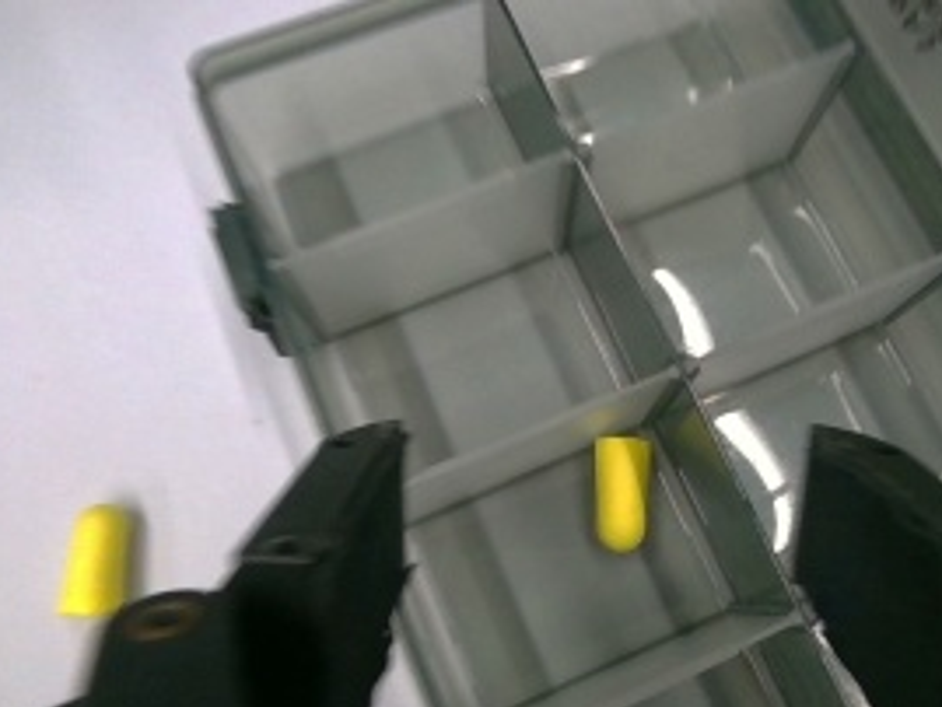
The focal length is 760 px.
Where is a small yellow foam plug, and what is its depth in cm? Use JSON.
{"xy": [92, 596], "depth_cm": 16.0}
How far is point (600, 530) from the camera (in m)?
0.166
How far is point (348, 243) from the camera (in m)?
0.143
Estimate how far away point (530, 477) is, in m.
0.175
